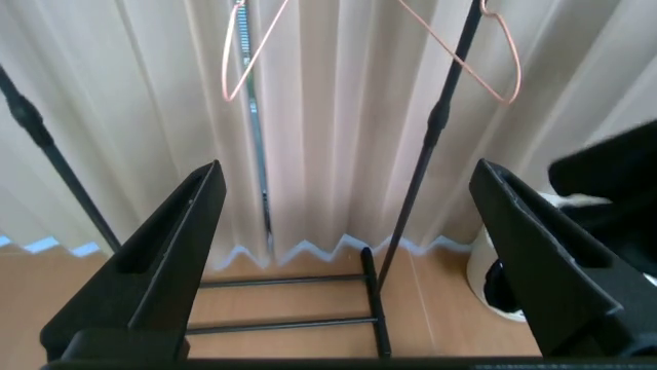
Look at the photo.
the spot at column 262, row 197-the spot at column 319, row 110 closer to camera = spot at column 319, row 110
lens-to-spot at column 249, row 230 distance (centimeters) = 120.6
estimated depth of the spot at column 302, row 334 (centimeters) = 115.6
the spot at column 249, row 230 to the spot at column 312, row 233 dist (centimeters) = 24.3
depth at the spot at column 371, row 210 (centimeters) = 119.6
